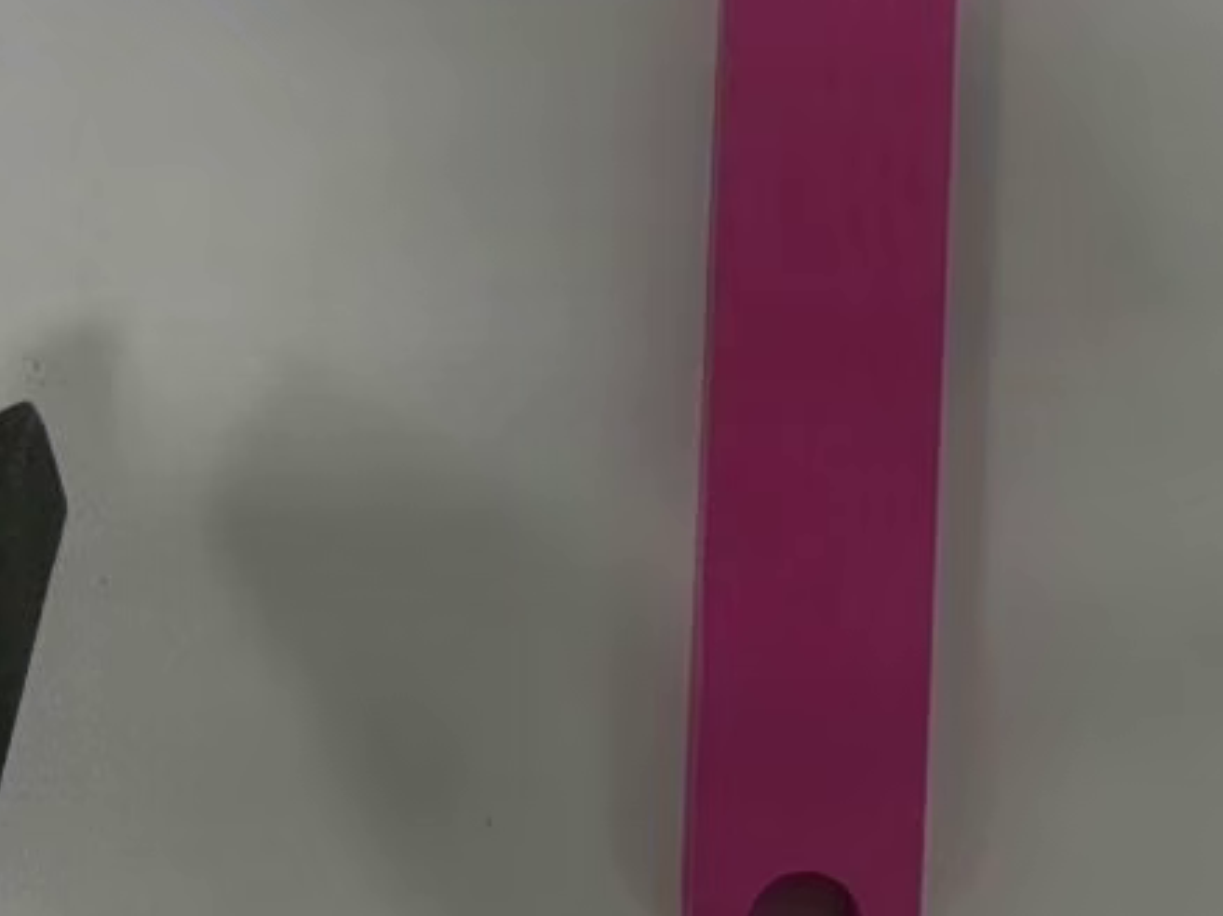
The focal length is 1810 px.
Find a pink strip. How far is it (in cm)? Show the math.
Position in the image: (853, 730)
Edges: (711, 287), (945, 297)
Size in pixels = √((945 − 711)² + (297 − 287)²) = 234 px
True size ≈ 1.8 cm
Depth = focal length × true size ÷ size in pixels = 1810 × 1.8 ÷ 234 = 13.9 cm
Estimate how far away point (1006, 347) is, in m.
0.149
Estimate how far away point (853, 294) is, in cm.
13.7
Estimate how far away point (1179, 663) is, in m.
0.150
